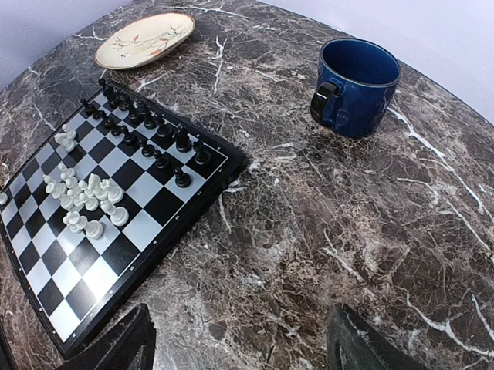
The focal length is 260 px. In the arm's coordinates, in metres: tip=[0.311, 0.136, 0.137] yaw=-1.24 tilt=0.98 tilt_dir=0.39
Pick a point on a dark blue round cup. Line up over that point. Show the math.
Dark blue round cup: pixel (359, 73)
Spot straight below the gripper: (254, 322)
Gap right in the picture ~ 0.138 m
Gap up in the picture ~ 0.258 m
Picture right, in the arm's axes = (cos(yaw), sin(yaw)) = (cos(-1.24), sin(-1.24)) = (0.325, -0.946)
Picture up, in the arm's axes = (-sin(yaw), cos(yaw)) = (0.946, 0.325)
Move = gap right * picture right + gap up * picture up = 0.138 * (0.325, -0.946) + 0.258 * (0.946, 0.325) = (0.289, -0.047) m
Goal = tip + move = (0.311, 0.136) + (0.289, -0.047) = (0.600, 0.089) m
Distance to move = sqrt(0.289**2 + (-0.047)**2) = 0.293 m
Lined up to begin with (within 0.02 m)? 0.293 >= 0.02, so no
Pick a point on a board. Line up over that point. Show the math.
Board: pixel (76, 277)
Spot straight below the gripper: (254, 322)
Gap right in the picture ~ -0.177 m
Gap up in the picture ~ 0.028 m
Picture right, in the arm's axes = (cos(yaw), sin(yaw)) = (cos(-1.24), sin(-1.24)) = (0.325, -0.946)
Picture up, in the arm's axes = (-sin(yaw), cos(yaw)) = (0.946, 0.325)
Move = gap right * picture right + gap up * picture up = -0.177 * (0.325, -0.946) + 0.028 * (0.946, 0.325) = (-0.031, 0.177) m
Goal = tip + move = (0.311, 0.136) + (-0.031, 0.177) = (0.280, 0.313) m
Distance to move = sqrt((-0.031)**2 + 0.177**2) = 0.180 m
Lined up to begin with (within 0.02 m)? 0.180 >= 0.02, so no
